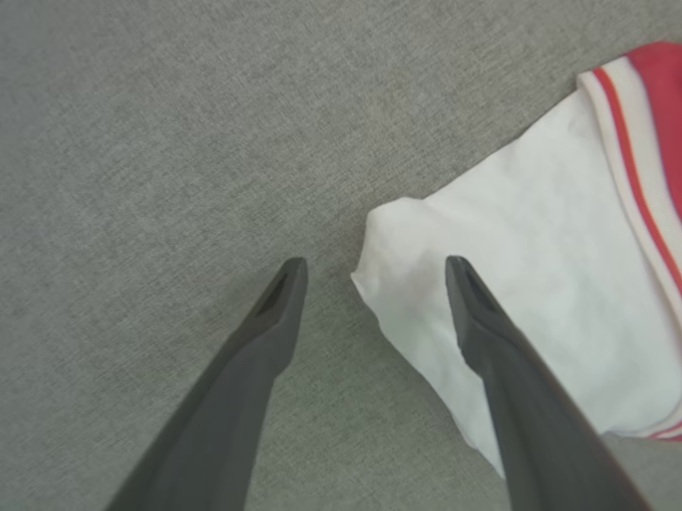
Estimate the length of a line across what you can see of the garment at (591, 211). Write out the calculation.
Physical span ≈ 12.9 cm
Edge pixels: (578, 80), (614, 432)
Apparent span = √((614 − 578)² + (432 − 80)²) = 354 px
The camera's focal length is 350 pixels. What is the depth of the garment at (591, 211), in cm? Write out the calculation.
Distance from the camera = focal length × physical span / apparent span = 350 × 12.9 / 354 = 12.8 cm
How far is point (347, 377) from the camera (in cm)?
13.6
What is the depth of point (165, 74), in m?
0.13
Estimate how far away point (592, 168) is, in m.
0.12
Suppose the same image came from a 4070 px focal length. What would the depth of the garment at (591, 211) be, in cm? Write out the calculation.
Distance from the camera = focal length × physical span / apparent span = 4070 × 12.9 / 354 = 148.3 cm
